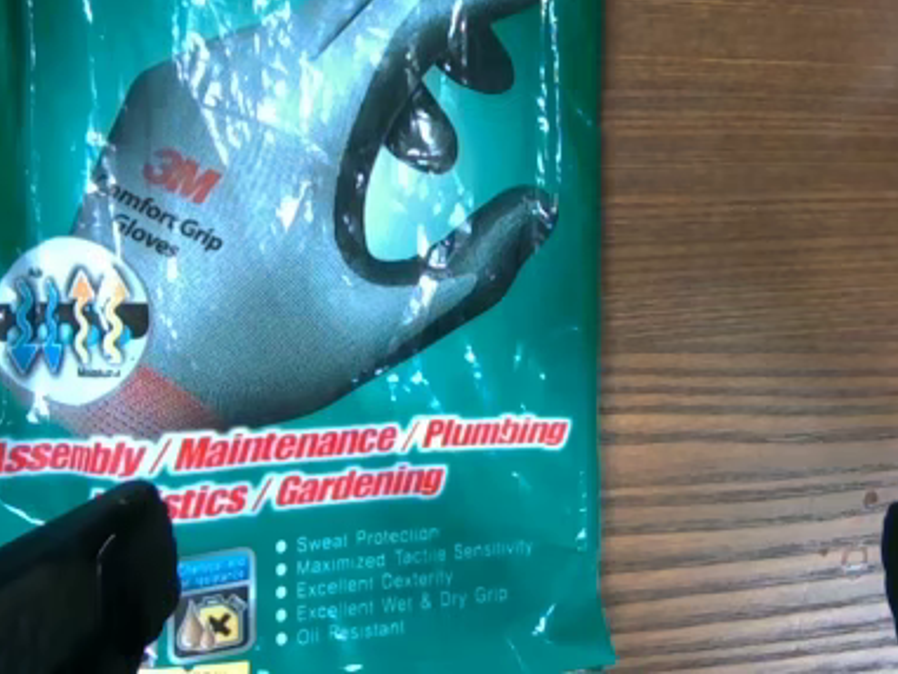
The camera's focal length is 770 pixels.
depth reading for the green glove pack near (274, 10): 153 millimetres
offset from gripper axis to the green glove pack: left: 53 millimetres / up: 48 millimetres
